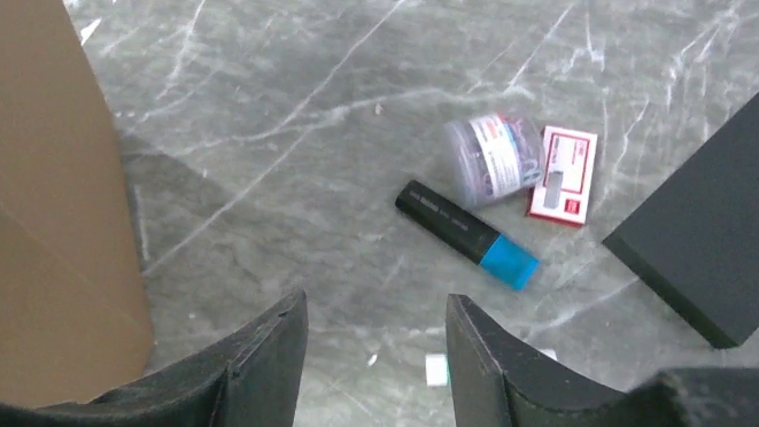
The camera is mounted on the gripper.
Moving the box at (560, 194) away from the photo's centre by pushing: which side is the pusher on, left or right?
left
To slide the box at (560, 194) to the horizontal centre of the photo, which way should it move, right or left?
left
